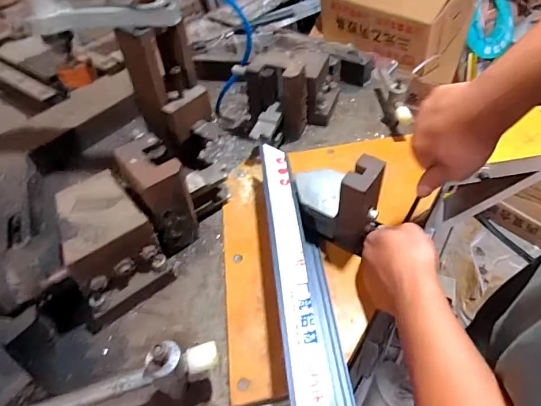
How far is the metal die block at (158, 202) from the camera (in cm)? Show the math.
Endpoints: (131, 141), (193, 242)
True size: about 14.4 cm
Size in the image = sqrt((193 - 131)^2 + (242 - 141)^2) = 119 px
Focal length: about 390 px
Depth = focal length * true size / size in the image = 390 * 14.4 / 119 = 47.2 cm
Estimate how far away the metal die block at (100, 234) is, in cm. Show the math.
Endpoints: (67, 187), (112, 276)
True size: about 11.0 cm
Size in the image = sqrt((112 - 67)^2 + (276 - 187)^2) = 100 px
Depth = focal length * true size / size in the image = 390 * 11.0 / 100 = 42.9 cm
